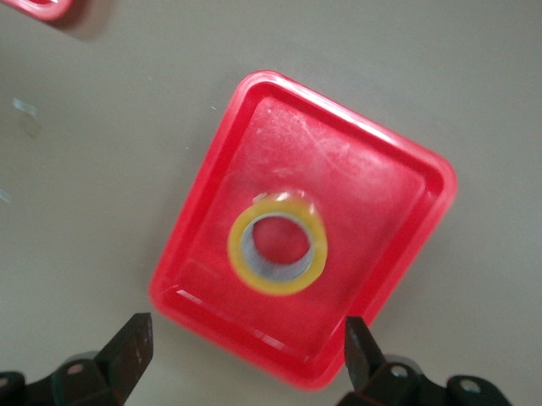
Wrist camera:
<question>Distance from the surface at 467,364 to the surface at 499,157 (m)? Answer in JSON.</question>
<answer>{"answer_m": 0.262}</answer>
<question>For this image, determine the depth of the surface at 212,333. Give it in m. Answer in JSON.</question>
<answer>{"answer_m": 0.423}</answer>
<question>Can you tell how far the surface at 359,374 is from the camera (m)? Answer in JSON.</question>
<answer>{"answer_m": 0.123}</answer>
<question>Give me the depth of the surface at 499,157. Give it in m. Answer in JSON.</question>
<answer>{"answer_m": 0.361}</answer>
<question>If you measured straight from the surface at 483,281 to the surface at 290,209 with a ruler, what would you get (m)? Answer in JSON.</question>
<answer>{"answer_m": 0.251}</answer>
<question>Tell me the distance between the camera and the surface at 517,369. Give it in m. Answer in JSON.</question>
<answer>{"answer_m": 0.404}</answer>
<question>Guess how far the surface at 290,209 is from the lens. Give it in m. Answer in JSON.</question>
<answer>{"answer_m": 0.354}</answer>
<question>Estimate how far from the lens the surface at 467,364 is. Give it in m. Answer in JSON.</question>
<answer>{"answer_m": 0.413}</answer>
